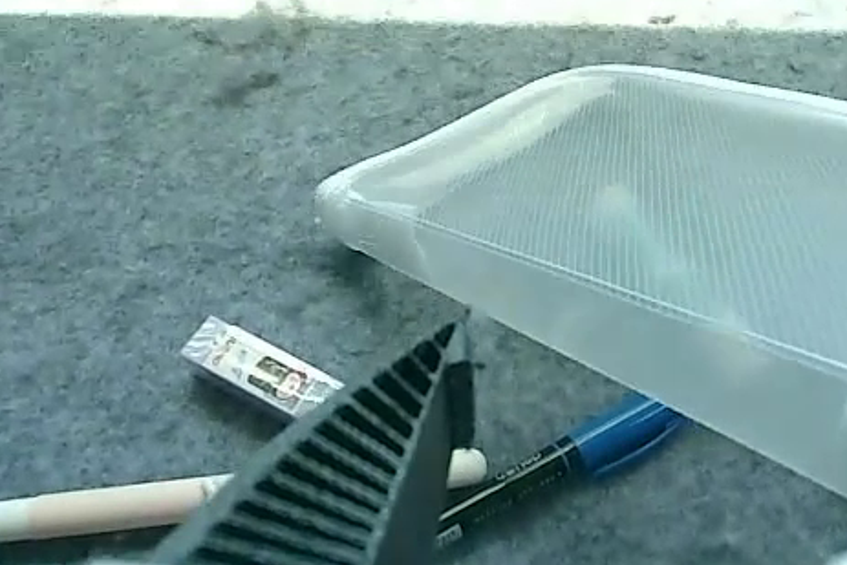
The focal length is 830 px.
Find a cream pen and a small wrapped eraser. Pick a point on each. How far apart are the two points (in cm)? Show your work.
Cream pen: pixel (121, 507), depth ≈ 24.3 cm
Small wrapped eraser: pixel (258, 364), depth ≈ 26.5 cm
Offset in the image plane ≈ 5.0 cm
Depth offset = 26.5 − 24.3 = 2.2 cm
Straight-line distance = √(offset in the image plane² + depth offset²) = √(5.0² + 2.2²) = 5.5 cm
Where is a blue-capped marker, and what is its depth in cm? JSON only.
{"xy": [551, 463], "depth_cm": 25.4}
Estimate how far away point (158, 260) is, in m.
0.304
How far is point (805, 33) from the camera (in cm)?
37.7
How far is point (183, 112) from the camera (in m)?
0.344
